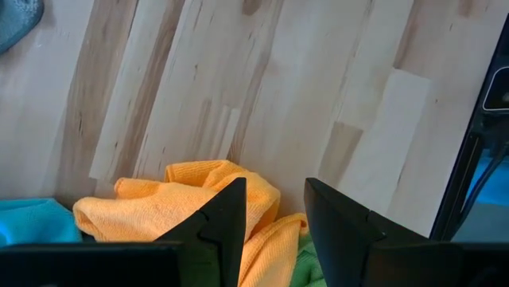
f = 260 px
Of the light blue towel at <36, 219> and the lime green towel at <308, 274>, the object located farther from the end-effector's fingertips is the light blue towel.
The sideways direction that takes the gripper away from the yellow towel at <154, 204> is right.
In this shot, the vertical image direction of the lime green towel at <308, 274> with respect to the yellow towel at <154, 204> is down.
